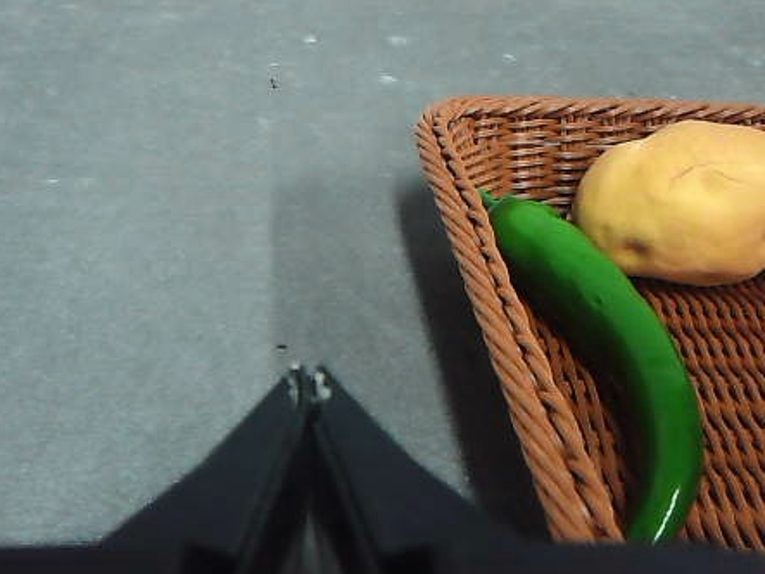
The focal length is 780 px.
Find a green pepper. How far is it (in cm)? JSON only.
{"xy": [569, 280], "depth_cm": 28.5}
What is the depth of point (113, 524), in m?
0.24
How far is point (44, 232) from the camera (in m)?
0.36
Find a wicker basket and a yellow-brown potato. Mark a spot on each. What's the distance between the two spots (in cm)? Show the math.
Wicker basket: pixel (762, 341), depth ≈ 30.1 cm
Yellow-brown potato: pixel (700, 203), depth ≈ 29.1 cm
Offset in the image plane ≈ 6.0 cm
Depth offset = 30.1 - 29.1 = 1.0 cm
Total distance = √(offset in the image plane² + depth offset²) = √(6.0² + 1.0²) = 6.1 cm
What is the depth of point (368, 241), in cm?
36.5
